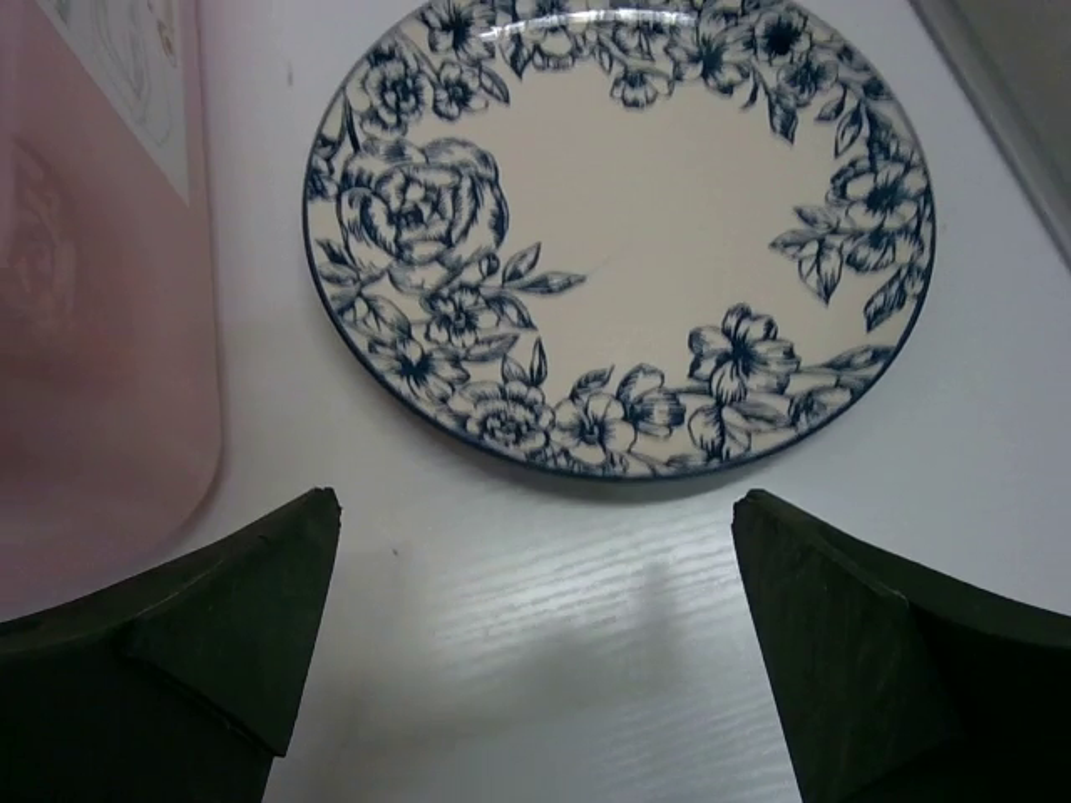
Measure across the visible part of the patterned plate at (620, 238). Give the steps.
Real span ≈ 21.0 cm
Edge pixels: (307, 240), (932, 240)
Span in pixels = 932 − 307 = 625 px
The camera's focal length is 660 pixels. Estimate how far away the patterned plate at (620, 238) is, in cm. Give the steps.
Depth = focal length × real span ÷ span in pixels = 660 × 21.0 ÷ 625 = 22.2 cm
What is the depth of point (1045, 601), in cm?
19.9
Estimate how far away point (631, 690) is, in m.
0.190
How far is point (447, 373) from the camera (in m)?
0.212
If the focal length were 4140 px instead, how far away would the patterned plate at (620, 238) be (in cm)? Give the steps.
Depth = focal length × real span ÷ span in pixels = 4140 × 21.0 ÷ 625 = 139.1 cm
